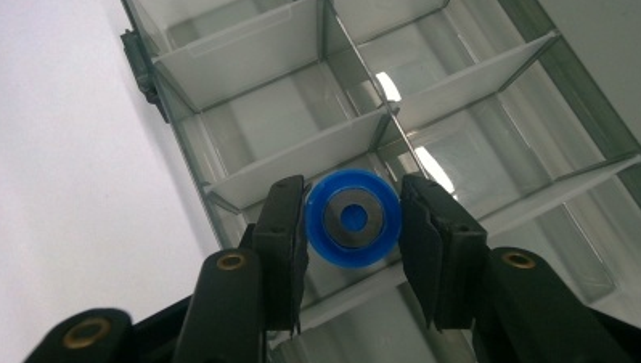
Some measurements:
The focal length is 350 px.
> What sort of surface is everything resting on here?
Things are resting on a plain, pale surface.
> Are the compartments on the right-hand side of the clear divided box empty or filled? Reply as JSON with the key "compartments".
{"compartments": "empty"}
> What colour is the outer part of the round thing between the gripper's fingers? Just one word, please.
Blue
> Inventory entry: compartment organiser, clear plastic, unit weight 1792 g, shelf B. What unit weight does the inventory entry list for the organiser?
The entry lists a unit weight of 1792 g.
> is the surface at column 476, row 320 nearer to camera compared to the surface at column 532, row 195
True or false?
true
